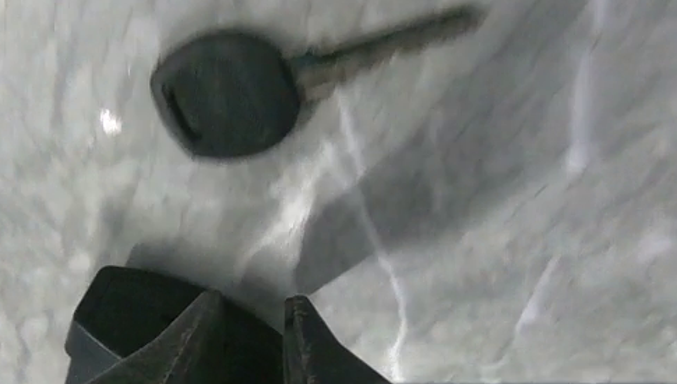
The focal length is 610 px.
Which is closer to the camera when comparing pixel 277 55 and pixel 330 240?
pixel 277 55

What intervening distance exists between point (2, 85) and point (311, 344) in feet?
0.300

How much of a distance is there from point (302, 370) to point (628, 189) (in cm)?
7.8

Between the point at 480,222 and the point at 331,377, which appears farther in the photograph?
the point at 480,222

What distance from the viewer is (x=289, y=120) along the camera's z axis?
0.404 ft

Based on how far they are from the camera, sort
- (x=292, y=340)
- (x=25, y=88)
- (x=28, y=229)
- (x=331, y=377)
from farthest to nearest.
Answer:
(x=28, y=229) → (x=25, y=88) → (x=292, y=340) → (x=331, y=377)

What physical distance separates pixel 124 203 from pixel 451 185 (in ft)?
0.257

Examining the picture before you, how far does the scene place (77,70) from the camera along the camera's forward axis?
0.414 ft

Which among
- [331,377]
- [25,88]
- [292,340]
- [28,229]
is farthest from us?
[28,229]

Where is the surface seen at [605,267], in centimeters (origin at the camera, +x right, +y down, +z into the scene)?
(5.8, 1.7, 13.9)

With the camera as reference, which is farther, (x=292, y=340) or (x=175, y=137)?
(x=175, y=137)

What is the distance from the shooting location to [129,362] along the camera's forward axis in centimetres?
9.3

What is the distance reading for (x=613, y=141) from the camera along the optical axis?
122 millimetres

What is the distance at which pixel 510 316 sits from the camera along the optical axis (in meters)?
0.151

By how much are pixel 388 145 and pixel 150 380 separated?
68 millimetres

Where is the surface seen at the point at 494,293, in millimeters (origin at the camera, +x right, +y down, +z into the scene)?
(37, 24, 148)

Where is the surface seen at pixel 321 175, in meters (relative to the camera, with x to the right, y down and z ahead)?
(-0.004, -0.004, 0.134)

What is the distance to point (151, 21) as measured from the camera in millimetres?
118

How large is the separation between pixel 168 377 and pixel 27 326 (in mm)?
122

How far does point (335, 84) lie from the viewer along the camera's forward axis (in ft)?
0.398

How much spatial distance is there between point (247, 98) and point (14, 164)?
0.068 meters

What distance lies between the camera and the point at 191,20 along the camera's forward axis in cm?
11.7

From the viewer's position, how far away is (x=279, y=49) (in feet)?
0.389
